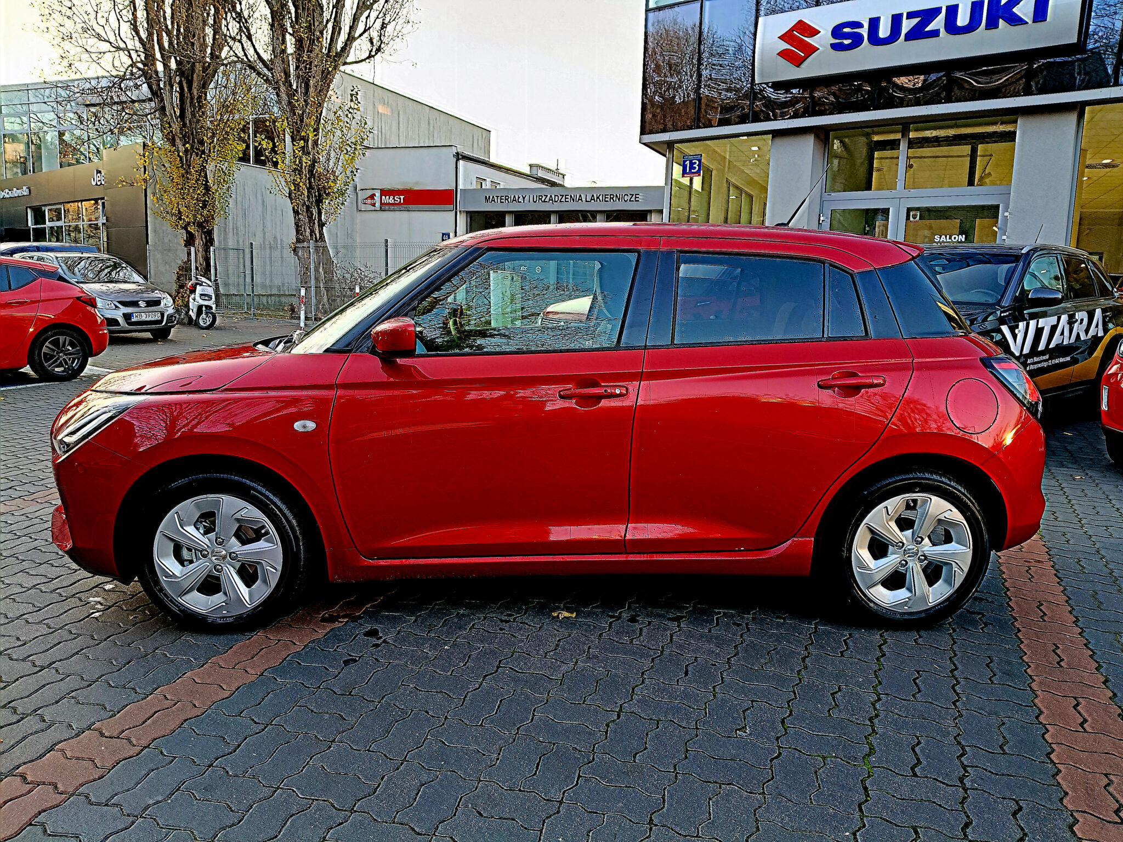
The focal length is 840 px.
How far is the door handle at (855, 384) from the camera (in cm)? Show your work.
Endpoints: (817, 383), (885, 383)
Real size ≈ 23.6 cm
Apparent size = 885 - 817 = 68 px
Depth = focal length * real size / apparent size = 840 * 23.6 / 68 = 291.5 cm
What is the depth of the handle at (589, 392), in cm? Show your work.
Endpoints: (558, 394), (628, 390)
Real size ≈ 23.8 cm
Apparent size = sqrt((628 - 558)^2 + (394 - 390)^2) = 70 px
Depth = focal length * real size / apparent size = 840 * 23.8 / 70 = 285.6 cm
